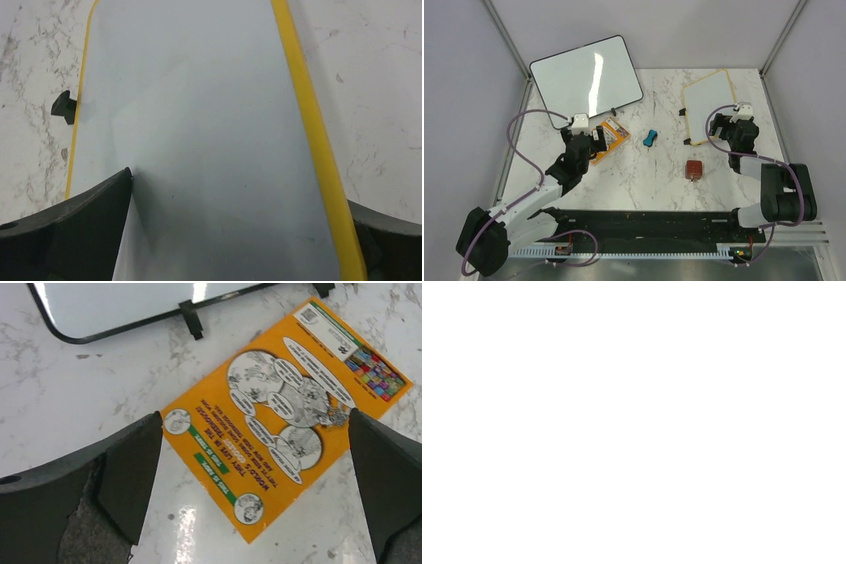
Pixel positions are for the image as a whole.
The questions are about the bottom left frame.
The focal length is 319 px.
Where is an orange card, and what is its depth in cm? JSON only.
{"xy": [287, 413], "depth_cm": 27.4}
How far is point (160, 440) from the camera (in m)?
0.145
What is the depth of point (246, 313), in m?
0.337
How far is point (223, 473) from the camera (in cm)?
25.3
